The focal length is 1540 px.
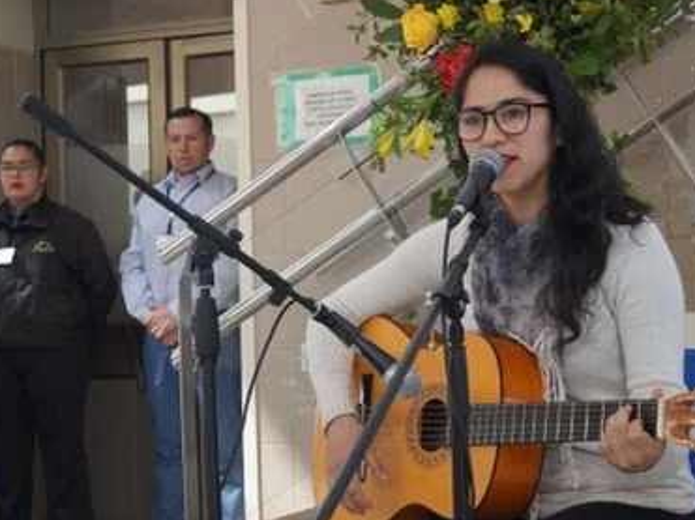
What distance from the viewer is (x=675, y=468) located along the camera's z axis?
227cm

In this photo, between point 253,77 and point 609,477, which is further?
point 253,77

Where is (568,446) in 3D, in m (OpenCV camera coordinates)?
(0.33, 0.28, 2.31)

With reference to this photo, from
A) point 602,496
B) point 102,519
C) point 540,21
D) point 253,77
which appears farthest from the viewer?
point 102,519

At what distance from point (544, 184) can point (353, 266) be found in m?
1.64

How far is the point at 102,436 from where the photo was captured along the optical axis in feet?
20.0

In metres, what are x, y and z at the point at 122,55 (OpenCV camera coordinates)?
(-0.89, -0.81, 6.10)

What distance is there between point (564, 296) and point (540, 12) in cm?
125

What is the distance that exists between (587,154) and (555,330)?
0.28 meters

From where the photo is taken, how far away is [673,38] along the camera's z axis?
12.0 feet

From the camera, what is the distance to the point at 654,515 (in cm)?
226

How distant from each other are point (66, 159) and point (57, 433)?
4.17 feet

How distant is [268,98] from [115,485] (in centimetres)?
205

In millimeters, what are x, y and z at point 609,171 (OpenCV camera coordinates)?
(414, -140, 2422)

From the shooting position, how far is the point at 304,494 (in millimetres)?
4480

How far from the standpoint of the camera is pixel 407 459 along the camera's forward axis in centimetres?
251

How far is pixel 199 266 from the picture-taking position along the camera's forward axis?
2153mm

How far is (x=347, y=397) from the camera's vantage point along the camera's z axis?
2660 millimetres

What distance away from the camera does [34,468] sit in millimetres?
5990

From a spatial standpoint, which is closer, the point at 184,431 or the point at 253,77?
the point at 184,431

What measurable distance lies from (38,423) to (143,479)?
0.67 m

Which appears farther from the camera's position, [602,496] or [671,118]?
[671,118]

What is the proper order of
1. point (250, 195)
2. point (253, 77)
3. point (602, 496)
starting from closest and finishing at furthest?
point (602, 496), point (250, 195), point (253, 77)
